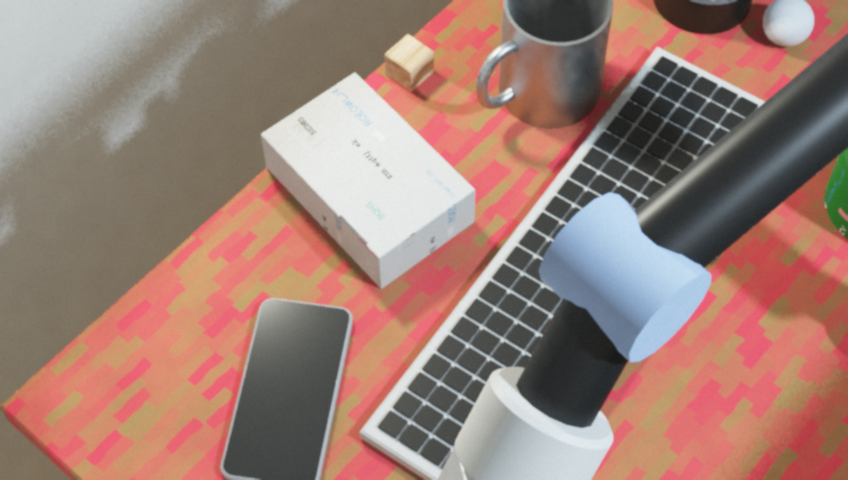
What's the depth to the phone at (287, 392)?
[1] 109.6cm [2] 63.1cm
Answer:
1
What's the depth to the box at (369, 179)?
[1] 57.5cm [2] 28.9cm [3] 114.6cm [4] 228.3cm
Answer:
3
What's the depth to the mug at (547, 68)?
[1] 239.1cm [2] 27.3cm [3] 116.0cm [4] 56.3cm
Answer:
3
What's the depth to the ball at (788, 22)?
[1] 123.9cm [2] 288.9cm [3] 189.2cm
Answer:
1
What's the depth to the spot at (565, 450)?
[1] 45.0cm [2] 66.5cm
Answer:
2
